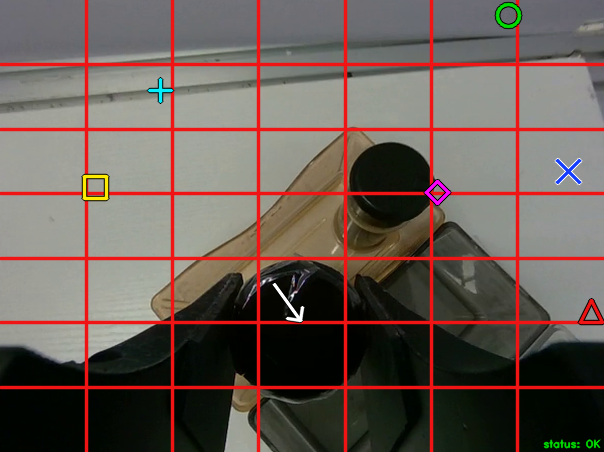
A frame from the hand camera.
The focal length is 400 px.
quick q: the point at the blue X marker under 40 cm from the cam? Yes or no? yes
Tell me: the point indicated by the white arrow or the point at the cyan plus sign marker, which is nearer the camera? point indicated by the white arrow
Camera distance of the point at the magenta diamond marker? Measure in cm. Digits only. 30.0
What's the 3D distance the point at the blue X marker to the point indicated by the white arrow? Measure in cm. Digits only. 28.8
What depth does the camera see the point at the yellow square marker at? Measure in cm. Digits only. 29.3
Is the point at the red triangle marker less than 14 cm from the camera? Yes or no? no
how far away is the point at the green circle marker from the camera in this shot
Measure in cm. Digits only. 32.2
